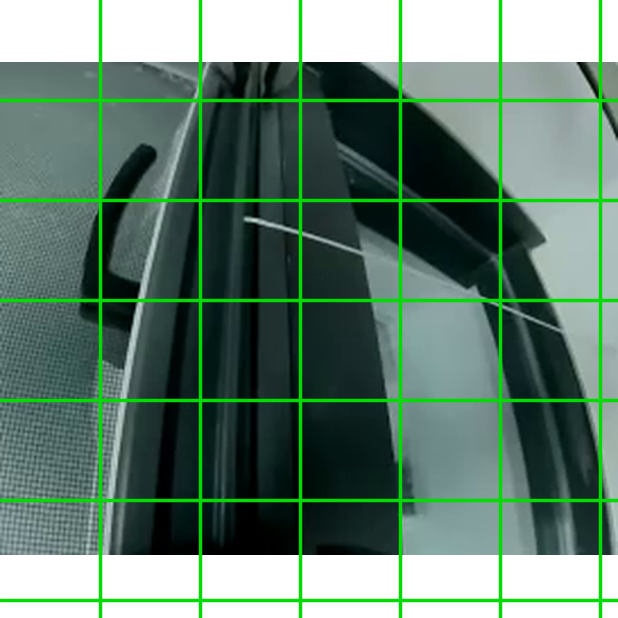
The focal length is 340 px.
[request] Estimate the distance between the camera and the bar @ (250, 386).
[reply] 0.116 meters.
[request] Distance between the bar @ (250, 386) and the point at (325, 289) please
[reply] 0.062 meters.
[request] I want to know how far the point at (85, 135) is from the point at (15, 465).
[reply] 0.218 meters.
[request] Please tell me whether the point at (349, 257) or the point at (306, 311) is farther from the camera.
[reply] The point at (349, 257).
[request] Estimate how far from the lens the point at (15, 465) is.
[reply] 0.103 meters.
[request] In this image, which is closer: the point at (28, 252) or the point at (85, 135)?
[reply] The point at (28, 252).
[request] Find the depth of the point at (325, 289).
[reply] 0.158 meters.
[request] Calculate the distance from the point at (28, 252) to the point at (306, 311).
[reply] 0.146 meters.
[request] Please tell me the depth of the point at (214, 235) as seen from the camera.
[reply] 0.142 meters.
